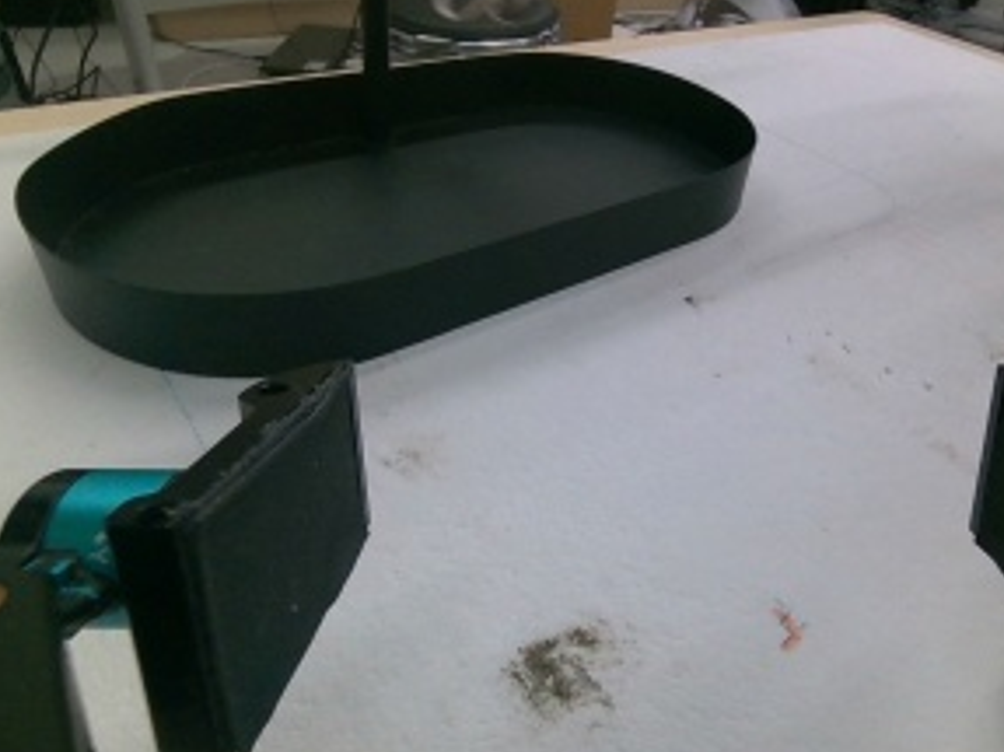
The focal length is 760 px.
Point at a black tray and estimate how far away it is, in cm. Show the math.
Position in the image: (271, 232)
Edges: (40, 261), (746, 160)
Size in pixels = √((746 - 40)² + (261 - 160)²) = 713 px
Actual size ≈ 28.1 cm
Distance = focal length · actual size / size in pixels = 760 · 28.1 / 713 = 30.0 cm
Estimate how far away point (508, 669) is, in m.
0.166
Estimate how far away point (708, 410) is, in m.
0.240
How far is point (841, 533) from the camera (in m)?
0.207
